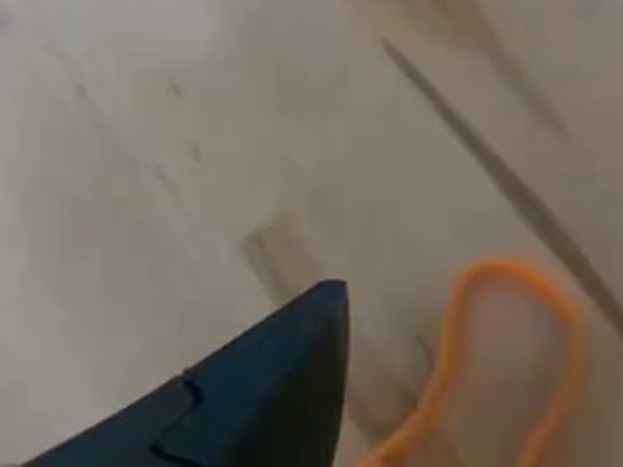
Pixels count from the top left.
Identify the one closer to the camera: the surface at 565,456 or the surface at 232,372.
The surface at 232,372

Identify the one closer to the camera: the surface at 592,202 or the surface at 268,209.
The surface at 592,202

The surface at 565,456 and the surface at 295,279: distance? No need to be exact.
~2 inches

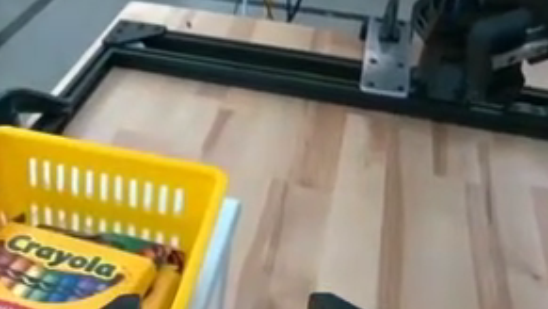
Identify the one closer to the camera: the surface at 157,0 or the yellow basket at 115,176.
The yellow basket at 115,176

Identify the one closer to the camera: the surface at 87,155 or the surface at 451,4.
The surface at 87,155

The yellow basket at 115,176 and the surface at 157,0: distance? No need to be exact.
~112 inches

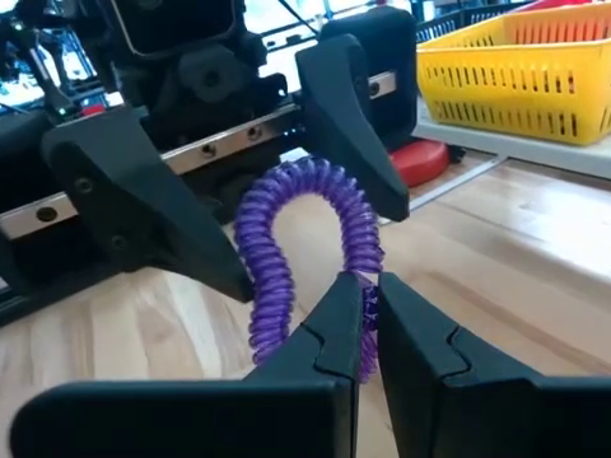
Identify the one closer to the camera: the surface at 477,305 or the surface at 197,224.
The surface at 197,224

Identify the one closer to the camera: the surface at 153,120 or the surface at 391,173.
The surface at 391,173

The coil at 264,258 and the surface at 513,153: distance? No need to be exact.
~8 inches

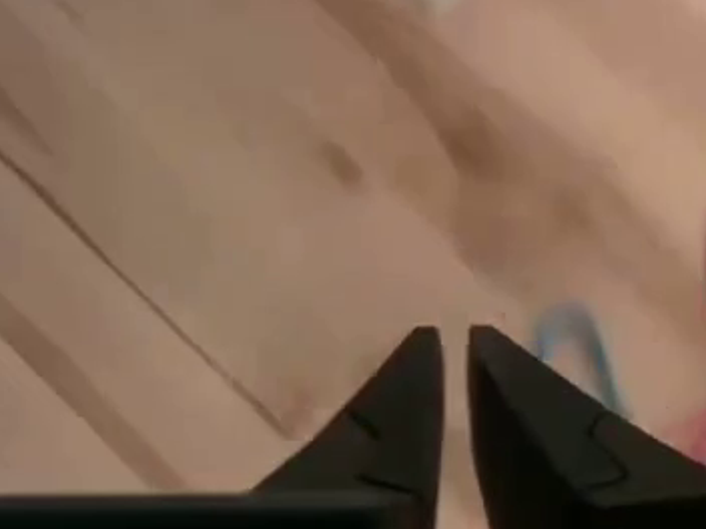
The surface at 404,219 and the surface at 231,477: distance? No need to be exact.
~4 inches

